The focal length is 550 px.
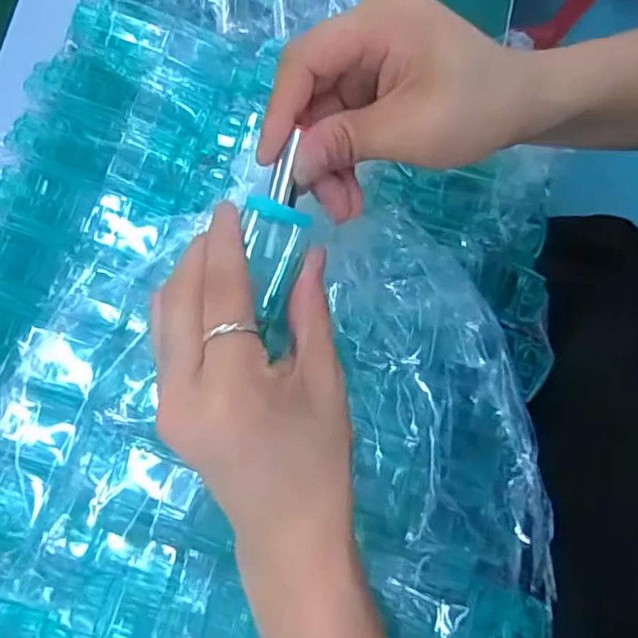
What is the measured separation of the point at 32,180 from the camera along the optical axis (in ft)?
0.99

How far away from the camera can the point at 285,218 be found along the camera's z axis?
240 mm

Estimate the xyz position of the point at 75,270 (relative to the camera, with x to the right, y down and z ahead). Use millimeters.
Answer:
(-142, -29, 306)

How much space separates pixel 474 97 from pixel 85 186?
0.22 metres

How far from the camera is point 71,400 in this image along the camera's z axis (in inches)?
11.92

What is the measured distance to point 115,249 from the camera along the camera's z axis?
30.8 centimetres

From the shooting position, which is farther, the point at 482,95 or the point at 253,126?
the point at 253,126

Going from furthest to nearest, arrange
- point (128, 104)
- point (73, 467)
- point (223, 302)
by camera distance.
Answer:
1. point (128, 104)
2. point (73, 467)
3. point (223, 302)

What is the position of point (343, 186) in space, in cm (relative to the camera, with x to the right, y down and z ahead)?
(1.0, -6.3, 25.6)

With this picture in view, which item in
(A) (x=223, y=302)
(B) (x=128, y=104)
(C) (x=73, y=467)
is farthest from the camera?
(B) (x=128, y=104)

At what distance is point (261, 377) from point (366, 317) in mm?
133

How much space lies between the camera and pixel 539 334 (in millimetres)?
373

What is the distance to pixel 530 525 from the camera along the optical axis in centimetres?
33.9

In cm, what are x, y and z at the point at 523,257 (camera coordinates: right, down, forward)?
(12.6, -4.1, 36.4)

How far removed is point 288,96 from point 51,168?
0.17 m

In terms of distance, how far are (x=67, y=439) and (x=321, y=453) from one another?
15.7 cm

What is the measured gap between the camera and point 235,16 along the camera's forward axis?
32.9 centimetres

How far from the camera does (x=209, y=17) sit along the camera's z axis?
1.070ft

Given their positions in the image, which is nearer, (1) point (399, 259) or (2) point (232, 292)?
(2) point (232, 292)

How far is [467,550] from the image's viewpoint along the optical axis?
13.27 inches

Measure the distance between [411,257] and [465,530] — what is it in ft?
0.51

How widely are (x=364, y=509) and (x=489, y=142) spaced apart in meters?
0.20
